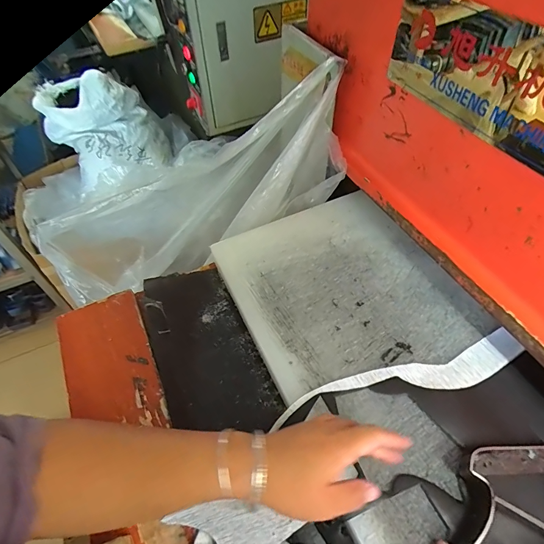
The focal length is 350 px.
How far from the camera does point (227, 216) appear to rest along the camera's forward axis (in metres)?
0.778

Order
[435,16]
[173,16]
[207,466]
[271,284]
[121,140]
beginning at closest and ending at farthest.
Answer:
1. [207,466]
2. [435,16]
3. [271,284]
4. [173,16]
5. [121,140]

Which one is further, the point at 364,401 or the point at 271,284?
the point at 271,284

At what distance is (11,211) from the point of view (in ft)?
3.984

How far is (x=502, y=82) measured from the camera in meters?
0.332

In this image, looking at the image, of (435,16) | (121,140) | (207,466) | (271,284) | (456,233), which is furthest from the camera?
(121,140)

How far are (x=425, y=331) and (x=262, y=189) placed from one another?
33.2 centimetres

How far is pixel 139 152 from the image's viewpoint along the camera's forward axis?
3.768 ft

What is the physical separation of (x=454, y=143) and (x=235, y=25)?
72.3cm

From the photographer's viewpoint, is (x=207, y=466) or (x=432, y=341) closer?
(x=207, y=466)

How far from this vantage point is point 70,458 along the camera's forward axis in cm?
29.0

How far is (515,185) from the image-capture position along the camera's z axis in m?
0.363

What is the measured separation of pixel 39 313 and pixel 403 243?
1.395 meters

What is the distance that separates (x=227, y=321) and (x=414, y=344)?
0.854ft

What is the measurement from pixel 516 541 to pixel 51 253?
0.722m

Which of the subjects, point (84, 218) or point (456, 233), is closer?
point (456, 233)

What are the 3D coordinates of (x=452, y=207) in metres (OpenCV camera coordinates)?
(0.230, -0.082, 0.441)

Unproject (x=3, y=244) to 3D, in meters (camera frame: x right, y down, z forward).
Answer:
(-0.858, -0.089, 1.109)

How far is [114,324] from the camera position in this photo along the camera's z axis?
490 mm

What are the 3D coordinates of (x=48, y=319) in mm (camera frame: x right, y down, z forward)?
(-884, 187, 1371)

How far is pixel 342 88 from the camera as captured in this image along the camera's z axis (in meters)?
0.522

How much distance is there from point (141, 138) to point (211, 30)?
1.391ft

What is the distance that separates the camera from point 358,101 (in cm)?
51.9
